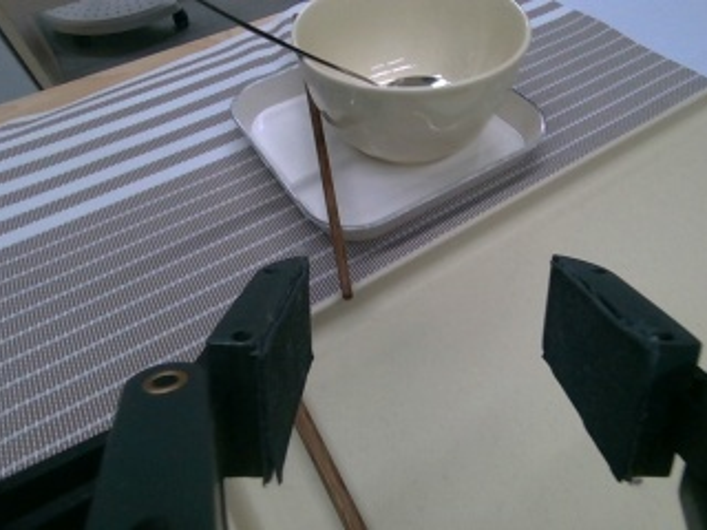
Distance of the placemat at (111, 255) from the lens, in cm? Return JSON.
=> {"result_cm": 25.6}
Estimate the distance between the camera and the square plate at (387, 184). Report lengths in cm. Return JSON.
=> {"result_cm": 26.7}
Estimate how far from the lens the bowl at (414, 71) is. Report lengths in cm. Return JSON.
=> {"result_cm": 29.7}
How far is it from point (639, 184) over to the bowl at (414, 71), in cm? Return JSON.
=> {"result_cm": 14.8}
